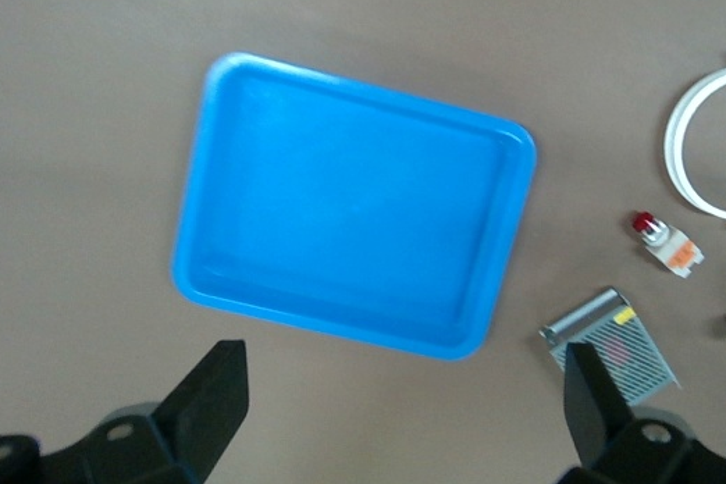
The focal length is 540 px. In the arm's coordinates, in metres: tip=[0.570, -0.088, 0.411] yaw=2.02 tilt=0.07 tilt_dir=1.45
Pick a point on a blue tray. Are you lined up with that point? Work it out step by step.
Blue tray: at (353, 207)
Going straight down, the gripper lands at: (408, 179)
Error right in the image ≈ -0.060 m
Error up in the image ≈ -0.029 m
Image right, in the arm's axes = (cos(yaw), sin(yaw)) = (cos(2.02), sin(2.02)) = (-0.434, 0.901)
Image up, in the arm's axes = (-sin(yaw), cos(yaw)) = (-0.901, -0.434)
Move = error right · image right + error up · image up = -0.060 · (-0.434, 0.901) + (-0.029) · (-0.901, -0.434) = (0.052, -0.041) m
Target = tip + move = (0.570, -0.088) + (0.052, -0.041) = (0.622, -0.129) m
Distance to move = √(0.052² + (-0.041)²) = 0.066 m
Lined up (within 0.02 m)? 0.066 ≥ 0.02, so no
